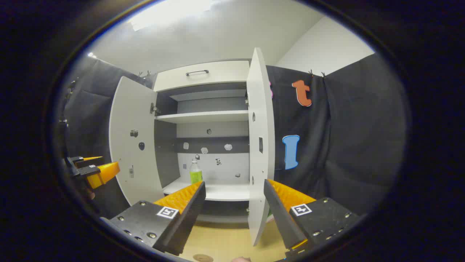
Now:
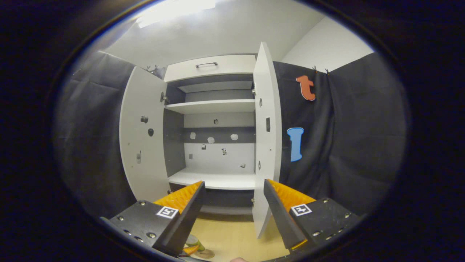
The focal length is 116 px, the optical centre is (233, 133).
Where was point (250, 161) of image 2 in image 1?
[244, 170]
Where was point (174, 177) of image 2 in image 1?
[168, 188]
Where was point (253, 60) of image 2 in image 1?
[246, 67]
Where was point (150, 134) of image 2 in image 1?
[141, 148]
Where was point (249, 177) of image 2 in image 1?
[243, 187]
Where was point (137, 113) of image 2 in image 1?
[127, 127]
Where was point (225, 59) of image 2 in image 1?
[217, 66]
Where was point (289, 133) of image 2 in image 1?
[285, 141]
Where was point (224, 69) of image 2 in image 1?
[215, 78]
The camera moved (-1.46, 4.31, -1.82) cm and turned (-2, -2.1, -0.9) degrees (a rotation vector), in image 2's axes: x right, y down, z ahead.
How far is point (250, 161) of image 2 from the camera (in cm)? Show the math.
Same point in image 1: (244, 170)
Lens distortion: too large to triangulate
Estimated depth ≈ 75.0 cm
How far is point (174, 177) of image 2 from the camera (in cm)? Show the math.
Same point in image 1: (168, 188)
Lens distortion: too large to triangulate
Estimated depth ≈ 55.3 cm
